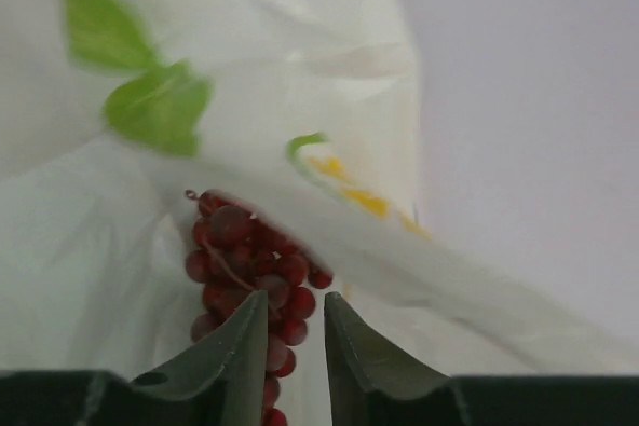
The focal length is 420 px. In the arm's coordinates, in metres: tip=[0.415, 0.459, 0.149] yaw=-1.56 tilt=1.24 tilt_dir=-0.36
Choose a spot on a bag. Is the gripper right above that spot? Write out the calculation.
Bag: pixel (275, 97)
Spot straight below the gripper: (139, 311)
Gap right in the picture: about 0.097 m
Gap up in the picture: about 0.169 m
Picture right, in the arm's axes = (cos(yaw), sin(yaw)) = (cos(-1.56), sin(-1.56)) = (0.011, -1.000)
Picture up, in the arm's axes = (-sin(yaw), cos(yaw)) = (1.000, 0.011)
Move = gap right * picture right + gap up * picture up = 0.097 * (0.011, -1.000) + 0.169 * (1.000, 0.011) = (0.170, -0.095) m
Goal = tip + move = (0.415, 0.459) + (0.170, -0.095) = (0.585, 0.364) m
Distance to move = sqrt(0.170^2 + (-0.095)^2) = 0.195 m
Lined up (within 0.02 m)? 0.195 >= 0.02, so no
